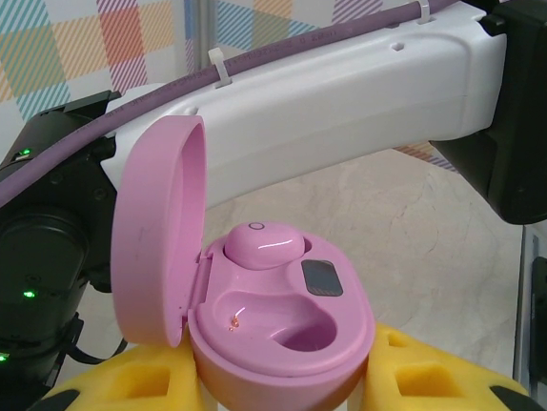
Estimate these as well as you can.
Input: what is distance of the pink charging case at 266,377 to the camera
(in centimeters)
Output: 6.6
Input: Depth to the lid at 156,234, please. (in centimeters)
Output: 6.4
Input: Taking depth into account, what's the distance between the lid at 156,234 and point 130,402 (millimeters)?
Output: 28
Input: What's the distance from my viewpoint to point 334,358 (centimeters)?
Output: 6.7
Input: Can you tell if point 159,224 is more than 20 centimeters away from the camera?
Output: No
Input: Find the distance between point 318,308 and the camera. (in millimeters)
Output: 79
